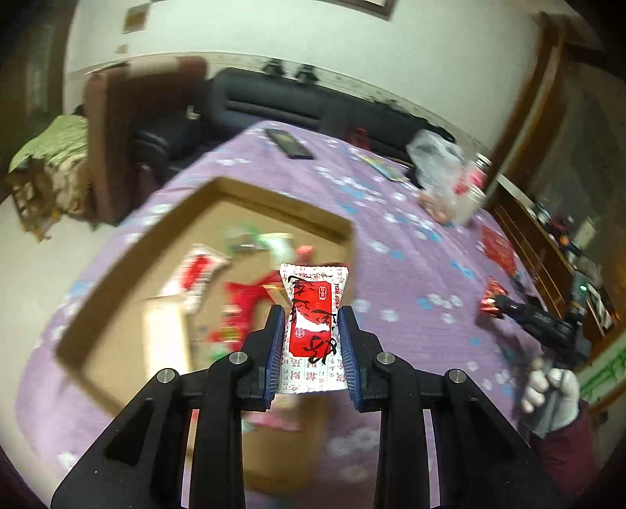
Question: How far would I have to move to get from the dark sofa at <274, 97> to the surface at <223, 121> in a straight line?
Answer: It's about 35 centimeters.

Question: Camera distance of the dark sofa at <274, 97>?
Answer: Roughly 125 centimeters.

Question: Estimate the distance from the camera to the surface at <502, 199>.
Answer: 116 centimeters.

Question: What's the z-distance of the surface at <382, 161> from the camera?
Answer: It's about 66 centimeters away.

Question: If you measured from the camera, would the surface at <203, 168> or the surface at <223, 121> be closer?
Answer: The surface at <203, 168>, by the look of it.

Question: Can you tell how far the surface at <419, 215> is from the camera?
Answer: 48 centimeters.

